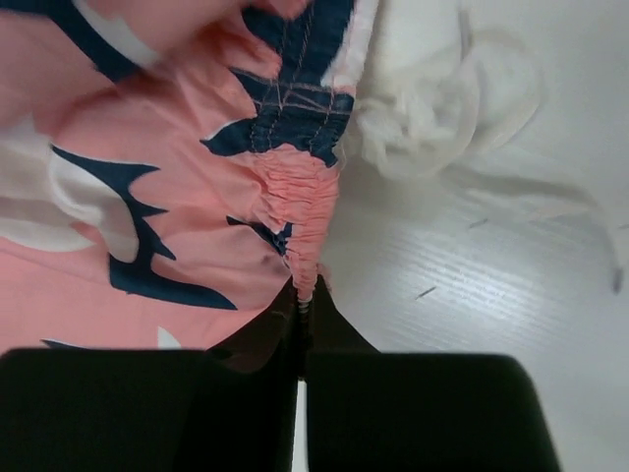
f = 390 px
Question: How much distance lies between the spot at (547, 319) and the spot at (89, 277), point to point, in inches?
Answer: Approx. 7.9 inches.

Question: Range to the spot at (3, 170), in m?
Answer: Approx. 0.147 meters.

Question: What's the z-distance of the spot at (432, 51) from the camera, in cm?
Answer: Approx. 12.4 centimeters.

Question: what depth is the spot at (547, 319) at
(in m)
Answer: Approx. 0.160 meters.

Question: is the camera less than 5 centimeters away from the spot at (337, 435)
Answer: Yes.

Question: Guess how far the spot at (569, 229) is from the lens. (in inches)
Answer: Approx. 5.6 inches.

